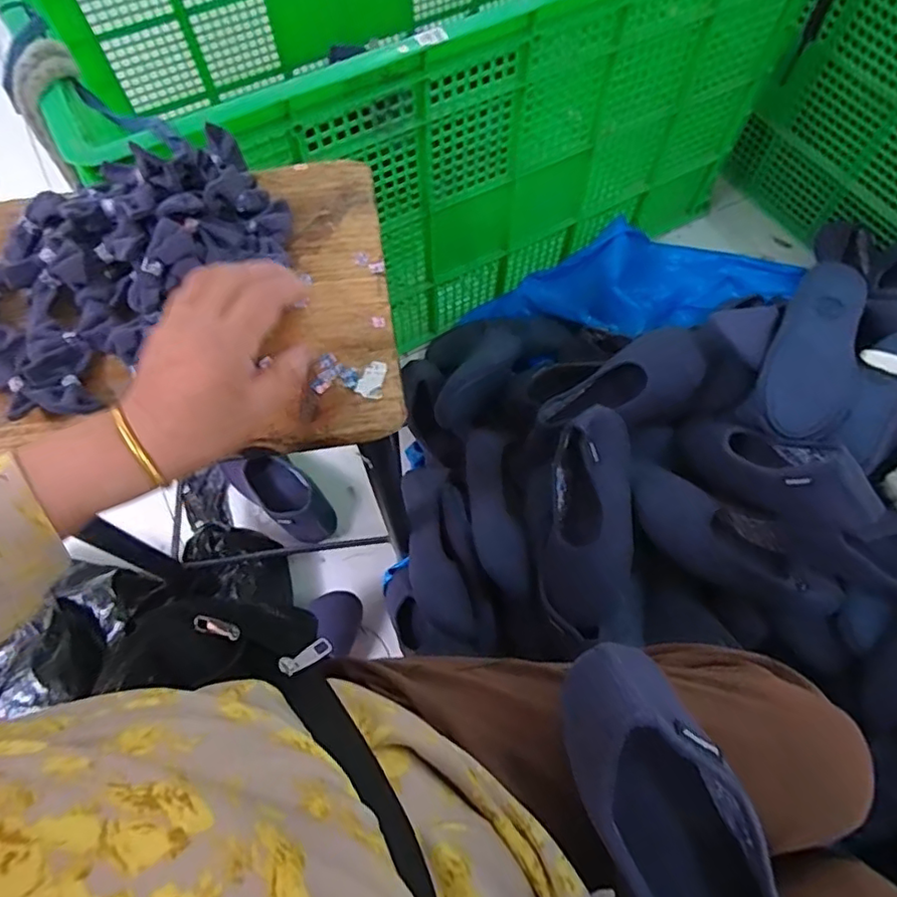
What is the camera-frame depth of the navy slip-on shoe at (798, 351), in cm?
73.2
